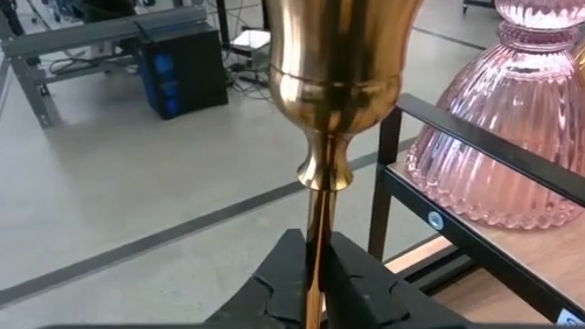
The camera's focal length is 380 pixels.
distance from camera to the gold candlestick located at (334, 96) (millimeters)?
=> 81 mm
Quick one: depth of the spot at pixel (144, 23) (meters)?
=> 2.161 m
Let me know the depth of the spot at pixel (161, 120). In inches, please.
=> 92.8 in
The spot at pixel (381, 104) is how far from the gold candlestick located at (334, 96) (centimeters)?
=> 1.1 cm
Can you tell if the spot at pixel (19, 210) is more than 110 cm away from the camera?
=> Yes
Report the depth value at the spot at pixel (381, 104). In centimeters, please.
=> 8.5 cm
